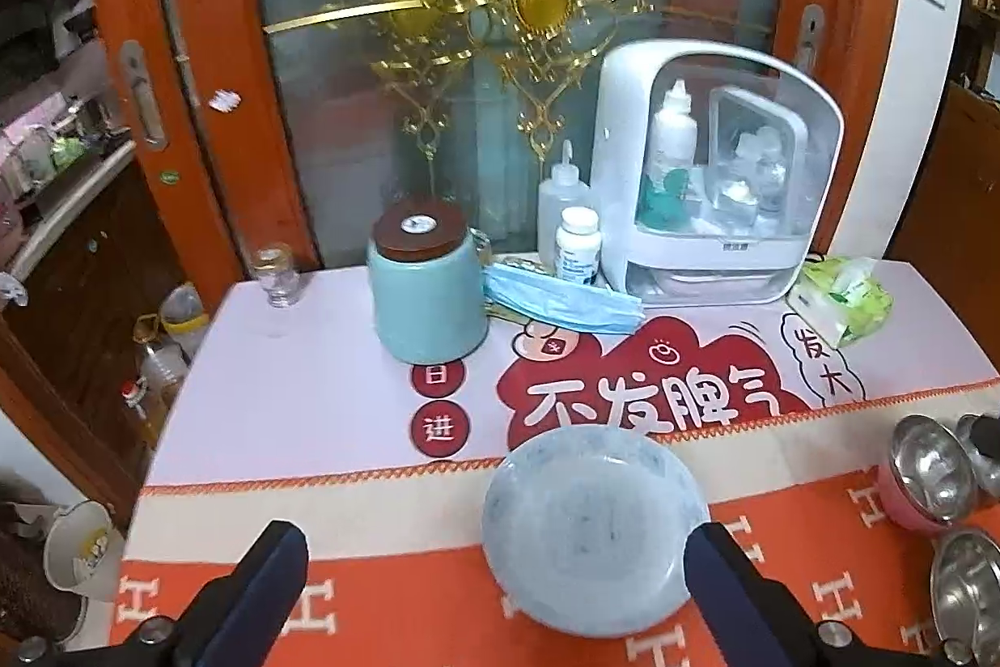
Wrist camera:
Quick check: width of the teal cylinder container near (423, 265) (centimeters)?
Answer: 10.4cm
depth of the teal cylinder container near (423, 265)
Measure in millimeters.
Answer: 416mm
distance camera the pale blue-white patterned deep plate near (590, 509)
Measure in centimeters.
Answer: 38.8cm
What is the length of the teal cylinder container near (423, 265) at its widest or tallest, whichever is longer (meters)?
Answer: 0.161m
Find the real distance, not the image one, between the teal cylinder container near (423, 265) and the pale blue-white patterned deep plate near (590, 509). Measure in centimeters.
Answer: 24.7cm
